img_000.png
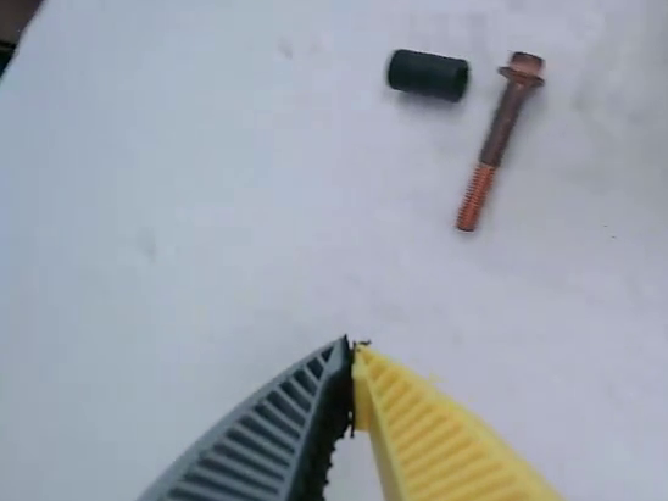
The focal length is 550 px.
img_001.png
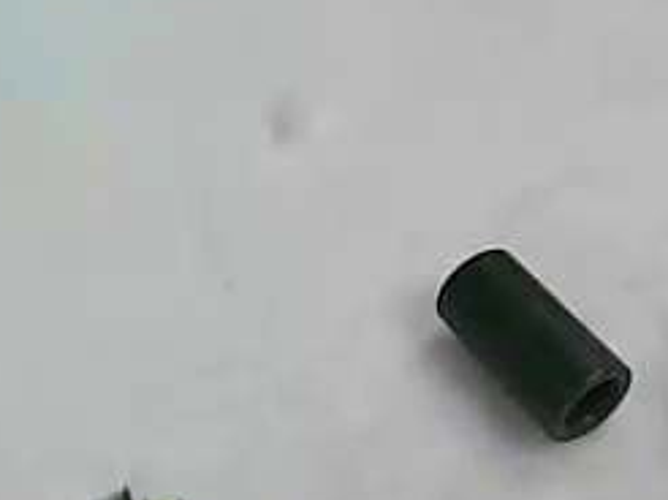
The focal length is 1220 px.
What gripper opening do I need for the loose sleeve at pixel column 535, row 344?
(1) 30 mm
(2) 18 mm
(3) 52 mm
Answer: (2)
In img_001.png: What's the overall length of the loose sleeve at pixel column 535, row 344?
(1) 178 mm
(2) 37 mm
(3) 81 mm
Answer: (2)
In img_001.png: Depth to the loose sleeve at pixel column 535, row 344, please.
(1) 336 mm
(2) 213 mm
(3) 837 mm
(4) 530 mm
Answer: (2)
